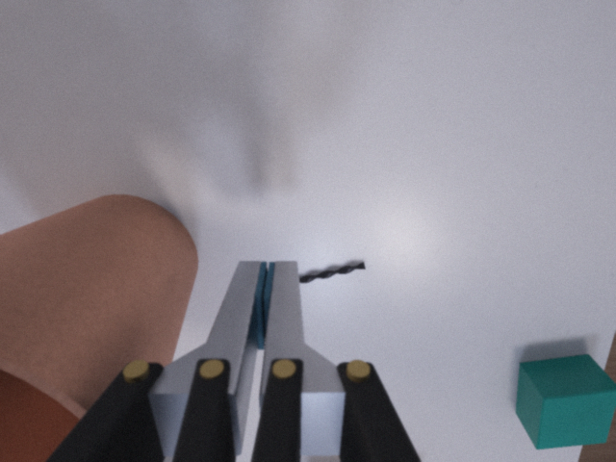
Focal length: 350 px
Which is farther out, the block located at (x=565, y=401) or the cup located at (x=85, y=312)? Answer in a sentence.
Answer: Of the pair the block located at (x=565, y=401) and the cup located at (x=85, y=312), the one farther out is the block.
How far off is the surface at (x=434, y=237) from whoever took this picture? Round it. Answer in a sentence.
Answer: The distance from the camera to the surface at (x=434, y=237) comes out to 16cm.
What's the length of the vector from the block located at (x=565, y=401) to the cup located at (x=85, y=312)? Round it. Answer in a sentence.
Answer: In the real scene, the block located at (x=565, y=401) and the cup located at (x=85, y=312) are separated by 21cm, point to point.
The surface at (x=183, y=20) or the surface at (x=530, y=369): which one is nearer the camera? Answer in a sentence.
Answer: Between the surface at (x=183, y=20) and the surface at (x=530, y=369), the one more in the foreground is the surface at (x=183, y=20).
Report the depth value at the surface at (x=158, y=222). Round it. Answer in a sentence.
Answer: The surface at (x=158, y=222) appears at a camera distance of 14cm.
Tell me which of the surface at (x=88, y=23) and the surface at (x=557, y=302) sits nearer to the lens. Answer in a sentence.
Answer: Of the surface at (x=88, y=23) and the surface at (x=557, y=302), the shallower in depth is the surface at (x=88, y=23).
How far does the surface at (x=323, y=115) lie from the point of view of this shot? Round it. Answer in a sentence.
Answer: In camera coordinates, the surface at (x=323, y=115) has a depth of 14cm.
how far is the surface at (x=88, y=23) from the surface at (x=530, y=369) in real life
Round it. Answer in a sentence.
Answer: Measured in 3D, the distance from the surface at (x=530, y=369) to the surface at (x=88, y=23) is 25cm.
